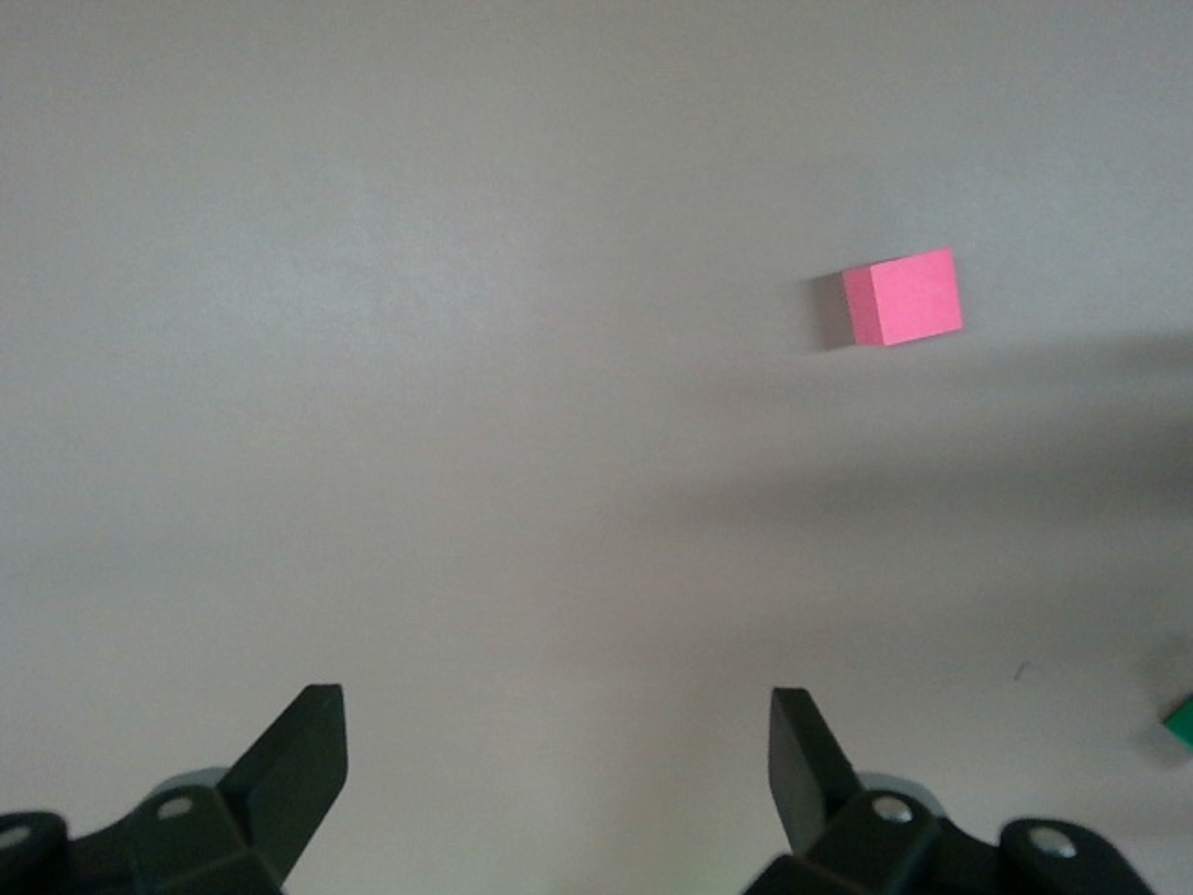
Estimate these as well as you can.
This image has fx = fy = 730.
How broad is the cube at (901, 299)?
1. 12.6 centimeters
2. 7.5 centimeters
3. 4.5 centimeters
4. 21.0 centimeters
2.
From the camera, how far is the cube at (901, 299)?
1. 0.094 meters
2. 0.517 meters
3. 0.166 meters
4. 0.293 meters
2.
